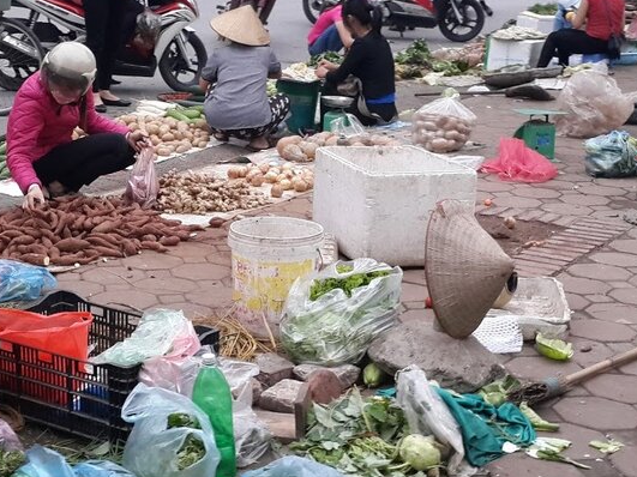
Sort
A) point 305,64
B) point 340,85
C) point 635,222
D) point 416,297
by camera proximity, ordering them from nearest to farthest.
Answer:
point 416,297, point 635,222, point 340,85, point 305,64

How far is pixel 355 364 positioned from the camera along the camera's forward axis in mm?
5064

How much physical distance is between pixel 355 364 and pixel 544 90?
22.9ft

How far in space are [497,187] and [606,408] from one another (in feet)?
11.6

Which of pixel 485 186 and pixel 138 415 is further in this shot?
pixel 485 186

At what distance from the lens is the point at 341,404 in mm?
4704

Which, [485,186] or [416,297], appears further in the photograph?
[485,186]

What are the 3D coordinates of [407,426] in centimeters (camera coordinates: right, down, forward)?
(30, 64, 448)

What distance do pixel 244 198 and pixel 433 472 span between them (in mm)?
3689

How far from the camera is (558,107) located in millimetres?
10674

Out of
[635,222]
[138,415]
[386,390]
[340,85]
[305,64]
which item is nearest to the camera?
[138,415]

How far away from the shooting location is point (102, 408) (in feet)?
13.9

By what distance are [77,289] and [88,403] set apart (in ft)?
5.82

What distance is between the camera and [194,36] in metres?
11.0

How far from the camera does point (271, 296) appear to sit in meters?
5.43

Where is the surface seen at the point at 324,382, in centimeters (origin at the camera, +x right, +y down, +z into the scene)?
(2, 53, 476)

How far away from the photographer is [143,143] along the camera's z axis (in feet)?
23.1

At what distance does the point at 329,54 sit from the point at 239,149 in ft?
6.96

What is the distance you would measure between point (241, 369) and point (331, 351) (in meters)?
0.44

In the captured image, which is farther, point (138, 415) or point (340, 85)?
point (340, 85)

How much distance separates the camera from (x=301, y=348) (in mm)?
5035

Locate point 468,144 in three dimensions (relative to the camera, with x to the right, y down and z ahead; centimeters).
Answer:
(108, -68, 953)

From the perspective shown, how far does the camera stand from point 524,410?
4.81 meters
